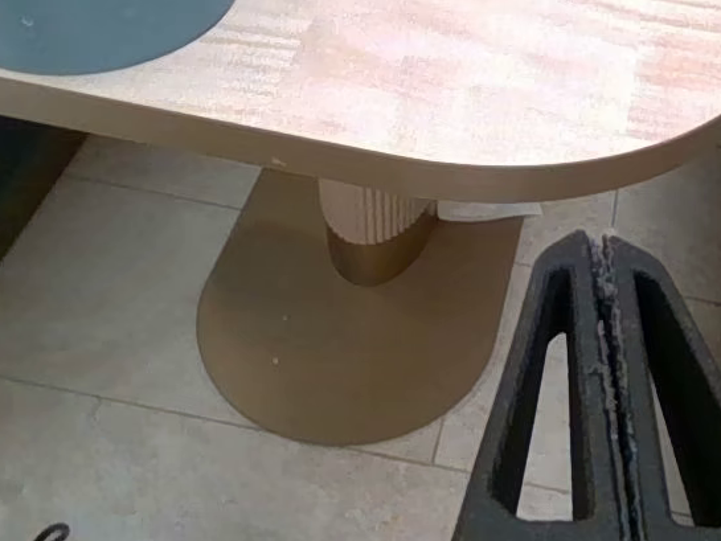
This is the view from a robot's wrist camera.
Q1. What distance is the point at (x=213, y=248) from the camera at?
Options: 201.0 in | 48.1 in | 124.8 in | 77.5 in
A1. 48.1 in

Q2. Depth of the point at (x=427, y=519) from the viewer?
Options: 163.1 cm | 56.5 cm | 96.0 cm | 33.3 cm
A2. 96.0 cm

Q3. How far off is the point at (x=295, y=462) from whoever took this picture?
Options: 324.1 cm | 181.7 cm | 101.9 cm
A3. 101.9 cm

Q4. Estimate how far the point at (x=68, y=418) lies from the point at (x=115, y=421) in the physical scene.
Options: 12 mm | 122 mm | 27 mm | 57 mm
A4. 57 mm

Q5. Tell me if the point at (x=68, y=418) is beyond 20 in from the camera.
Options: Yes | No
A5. Yes

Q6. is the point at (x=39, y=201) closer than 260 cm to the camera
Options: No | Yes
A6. Yes

